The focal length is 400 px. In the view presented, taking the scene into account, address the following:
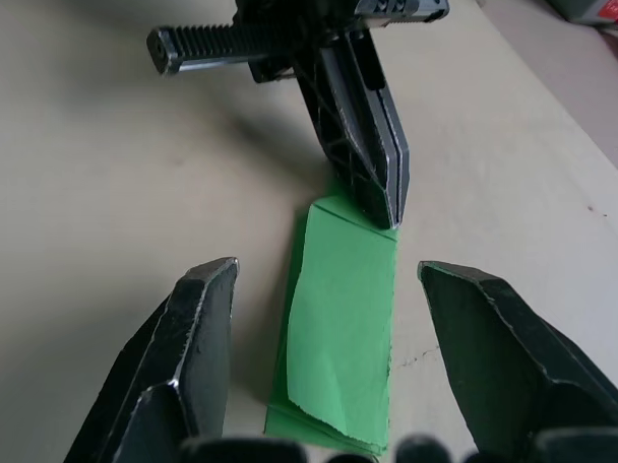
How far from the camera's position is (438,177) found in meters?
0.170

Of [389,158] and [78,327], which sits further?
[389,158]

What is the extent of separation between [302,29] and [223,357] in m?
0.105

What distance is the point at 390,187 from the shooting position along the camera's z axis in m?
0.135

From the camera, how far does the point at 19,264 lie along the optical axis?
0.335ft

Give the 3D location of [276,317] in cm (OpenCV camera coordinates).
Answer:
(-1.0, 2.6, 11.9)

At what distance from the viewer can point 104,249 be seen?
0.112 m

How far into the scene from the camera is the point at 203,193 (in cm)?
13.2

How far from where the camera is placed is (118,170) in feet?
0.412

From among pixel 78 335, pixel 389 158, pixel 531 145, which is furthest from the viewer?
pixel 531 145

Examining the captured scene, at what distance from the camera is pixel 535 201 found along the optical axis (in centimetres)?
18.1

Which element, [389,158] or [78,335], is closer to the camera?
[78,335]

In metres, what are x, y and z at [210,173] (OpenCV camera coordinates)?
(-0.034, -0.020, 0.137)

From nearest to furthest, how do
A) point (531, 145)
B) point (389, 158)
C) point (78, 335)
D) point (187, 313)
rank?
1. point (187, 313)
2. point (78, 335)
3. point (389, 158)
4. point (531, 145)

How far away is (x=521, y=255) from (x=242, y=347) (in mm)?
117

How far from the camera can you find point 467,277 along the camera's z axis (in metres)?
0.082

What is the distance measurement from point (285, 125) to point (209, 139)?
0.032 metres

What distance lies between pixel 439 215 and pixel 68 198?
130mm

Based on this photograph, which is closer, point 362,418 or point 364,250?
point 362,418

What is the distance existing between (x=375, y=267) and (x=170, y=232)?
0.068 meters

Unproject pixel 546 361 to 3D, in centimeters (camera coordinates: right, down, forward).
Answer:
(3.7, 2.0, 6.1)

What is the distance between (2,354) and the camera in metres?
0.091
